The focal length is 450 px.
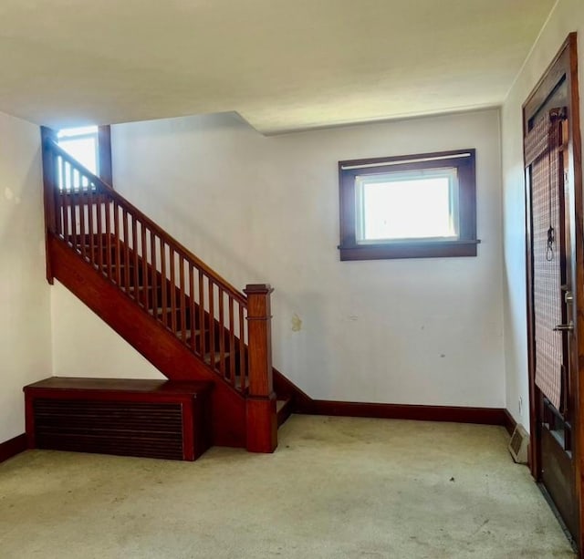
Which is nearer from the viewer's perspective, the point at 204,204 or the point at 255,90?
the point at 255,90

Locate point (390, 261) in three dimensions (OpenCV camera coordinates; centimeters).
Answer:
(80, -15, 369)

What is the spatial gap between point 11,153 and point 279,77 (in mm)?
2025

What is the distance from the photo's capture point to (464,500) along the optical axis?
2381mm

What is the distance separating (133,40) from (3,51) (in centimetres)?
68

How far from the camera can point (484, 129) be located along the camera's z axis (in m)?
3.48

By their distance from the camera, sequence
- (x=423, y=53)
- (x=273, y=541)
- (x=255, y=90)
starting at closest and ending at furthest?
(x=273, y=541) → (x=423, y=53) → (x=255, y=90)

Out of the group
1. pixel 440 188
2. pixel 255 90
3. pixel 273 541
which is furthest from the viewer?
pixel 440 188

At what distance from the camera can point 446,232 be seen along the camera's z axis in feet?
11.8

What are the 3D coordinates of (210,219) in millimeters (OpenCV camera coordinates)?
(-736, -543, 4090)

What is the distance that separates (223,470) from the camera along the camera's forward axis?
2.81m

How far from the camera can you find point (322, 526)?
217 cm

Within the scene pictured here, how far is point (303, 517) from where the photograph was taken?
7.39 ft

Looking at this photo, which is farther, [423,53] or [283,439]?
[283,439]

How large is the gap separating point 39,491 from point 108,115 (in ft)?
8.26

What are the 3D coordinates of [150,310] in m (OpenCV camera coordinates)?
(-1.07, 0.23, 3.41)

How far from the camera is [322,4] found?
6.31ft

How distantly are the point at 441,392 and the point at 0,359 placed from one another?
3252 millimetres

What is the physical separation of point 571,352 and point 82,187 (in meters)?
3.33

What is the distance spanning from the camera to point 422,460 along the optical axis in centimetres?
288

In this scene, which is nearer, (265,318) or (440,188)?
(265,318)

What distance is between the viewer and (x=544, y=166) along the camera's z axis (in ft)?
7.40

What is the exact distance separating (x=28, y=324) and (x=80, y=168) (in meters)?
1.23
